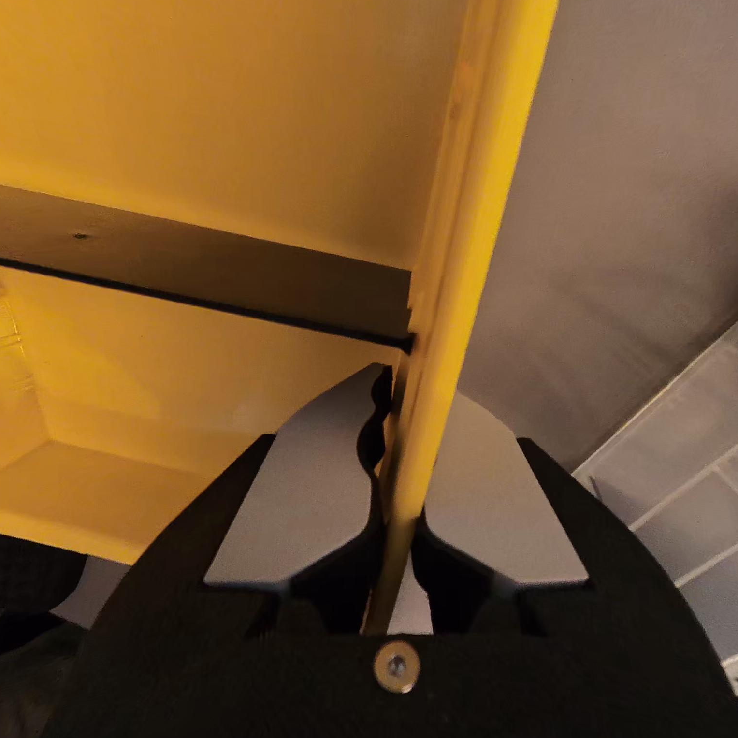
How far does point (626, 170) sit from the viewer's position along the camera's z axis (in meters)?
0.127

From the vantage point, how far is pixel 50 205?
0.521 ft

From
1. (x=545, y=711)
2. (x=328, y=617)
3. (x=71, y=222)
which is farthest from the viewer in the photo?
(x=71, y=222)

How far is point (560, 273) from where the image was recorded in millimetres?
144

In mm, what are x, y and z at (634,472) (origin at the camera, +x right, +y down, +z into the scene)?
(103, 41, 139)

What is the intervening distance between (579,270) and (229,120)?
0.136m

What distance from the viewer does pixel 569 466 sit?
174 millimetres

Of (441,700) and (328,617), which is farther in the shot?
(328,617)

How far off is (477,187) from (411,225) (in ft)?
0.305

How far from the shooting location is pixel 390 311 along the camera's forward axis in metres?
0.103

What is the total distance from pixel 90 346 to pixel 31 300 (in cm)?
2.9

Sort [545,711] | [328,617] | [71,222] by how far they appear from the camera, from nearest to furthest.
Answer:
1. [545,711]
2. [328,617]
3. [71,222]

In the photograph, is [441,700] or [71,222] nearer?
[441,700]

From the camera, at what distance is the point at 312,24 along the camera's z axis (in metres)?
0.131

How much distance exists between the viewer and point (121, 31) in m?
0.143

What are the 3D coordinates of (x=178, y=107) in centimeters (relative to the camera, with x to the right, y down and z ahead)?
(-6.5, -9.0, 15.0)

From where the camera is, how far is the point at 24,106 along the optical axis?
0.158 meters

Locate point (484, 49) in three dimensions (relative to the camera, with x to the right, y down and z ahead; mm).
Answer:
(18, -48, 62)

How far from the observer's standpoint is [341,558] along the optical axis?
66 mm

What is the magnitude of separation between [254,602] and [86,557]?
11.62 inches

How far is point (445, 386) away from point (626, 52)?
0.127 m

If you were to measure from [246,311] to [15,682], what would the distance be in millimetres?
517

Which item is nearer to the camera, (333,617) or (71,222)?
(333,617)
